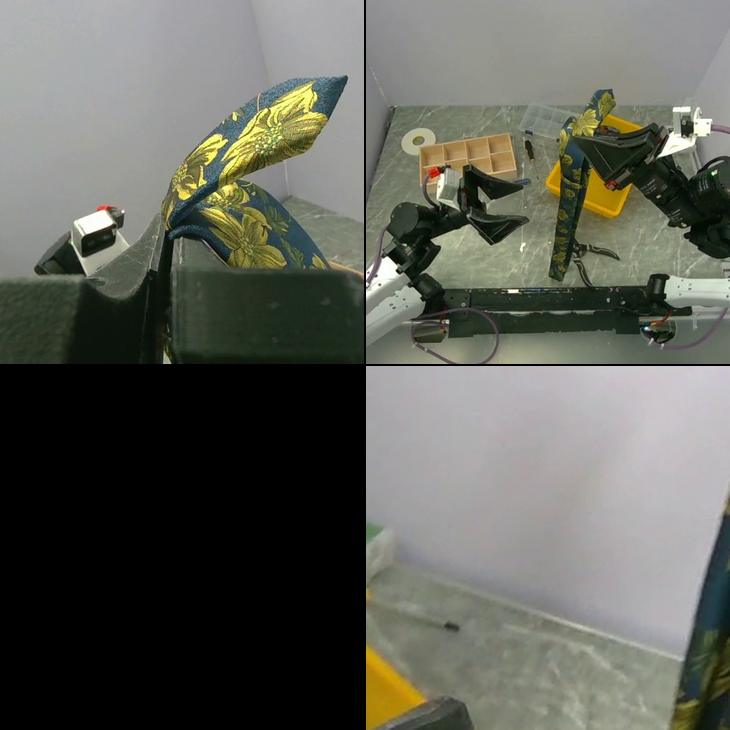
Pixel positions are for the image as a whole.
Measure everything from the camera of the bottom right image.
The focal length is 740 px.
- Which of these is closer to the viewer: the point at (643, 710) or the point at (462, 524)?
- the point at (643, 710)
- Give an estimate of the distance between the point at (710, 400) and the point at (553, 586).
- 288 mm
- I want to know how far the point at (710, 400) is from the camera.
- 741 mm
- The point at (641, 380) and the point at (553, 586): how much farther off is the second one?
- 131 mm
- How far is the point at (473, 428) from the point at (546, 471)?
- 91 mm
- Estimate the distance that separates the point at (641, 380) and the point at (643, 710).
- 330 mm
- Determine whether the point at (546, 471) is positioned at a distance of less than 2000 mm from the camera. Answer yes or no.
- yes
